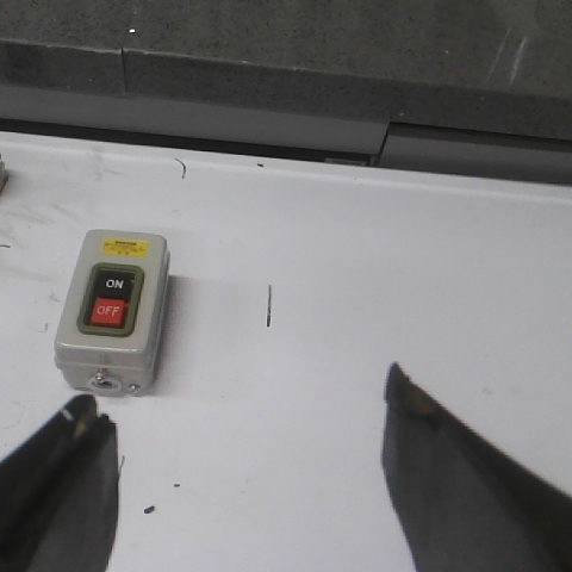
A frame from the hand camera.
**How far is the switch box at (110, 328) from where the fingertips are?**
approx. 0.239 m

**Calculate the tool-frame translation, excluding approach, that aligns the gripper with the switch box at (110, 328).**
left: 0.078 m, down: 0.080 m

